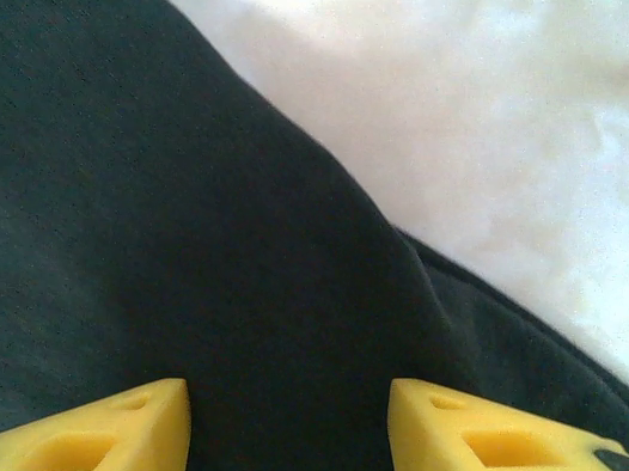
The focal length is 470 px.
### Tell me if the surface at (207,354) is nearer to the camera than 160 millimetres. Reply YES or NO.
YES.

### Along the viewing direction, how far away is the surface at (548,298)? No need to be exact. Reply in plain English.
The camera sees the surface at (548,298) at a depth of 108 millimetres.

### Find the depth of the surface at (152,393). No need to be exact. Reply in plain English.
By my estimate, the surface at (152,393) is 81 millimetres from the camera.

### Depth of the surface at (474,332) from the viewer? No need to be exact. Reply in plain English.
The estimated depth of the surface at (474,332) from the camera is 103 millimetres.

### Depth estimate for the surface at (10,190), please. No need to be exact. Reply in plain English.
In this image, the depth of the surface at (10,190) is roughly 100 millimetres.

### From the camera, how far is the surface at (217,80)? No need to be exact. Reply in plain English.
In this image, the depth of the surface at (217,80) is roughly 101 millimetres.

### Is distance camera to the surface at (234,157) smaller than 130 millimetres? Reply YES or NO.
YES.

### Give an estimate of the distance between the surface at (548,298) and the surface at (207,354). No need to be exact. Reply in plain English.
Straight-line distance, the surface at (548,298) to the surface at (207,354): 76 millimetres.

